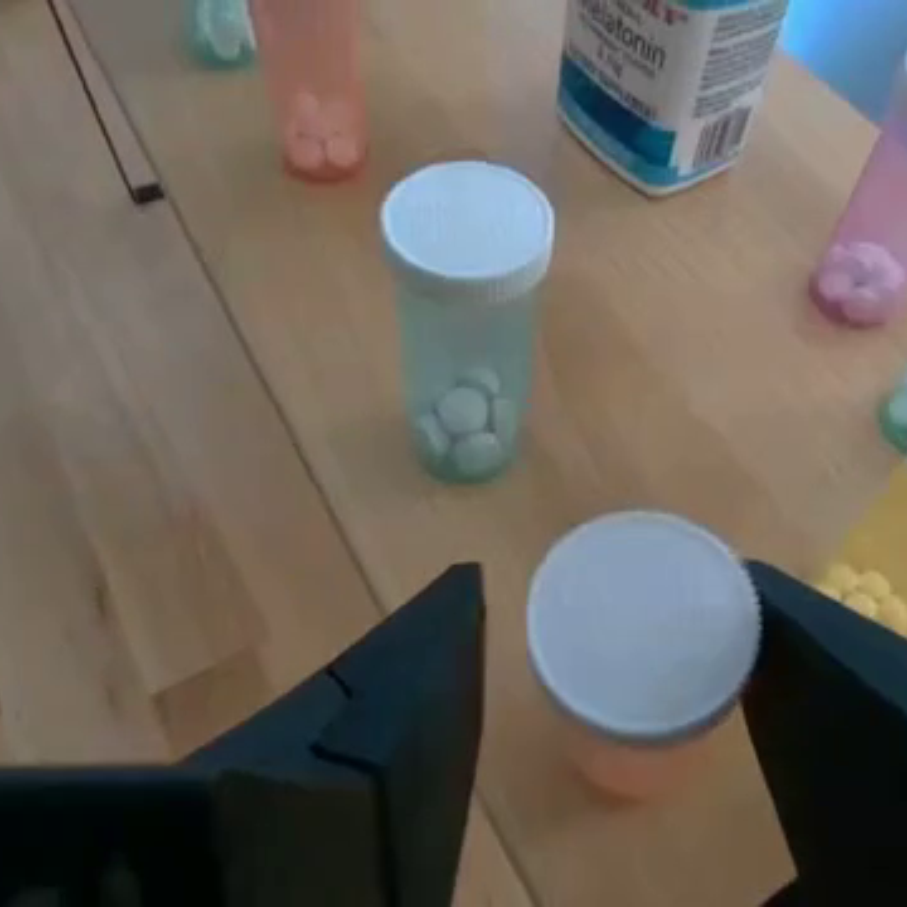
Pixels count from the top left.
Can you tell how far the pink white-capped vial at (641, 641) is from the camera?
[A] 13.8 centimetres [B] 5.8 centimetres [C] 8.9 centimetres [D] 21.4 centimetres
C
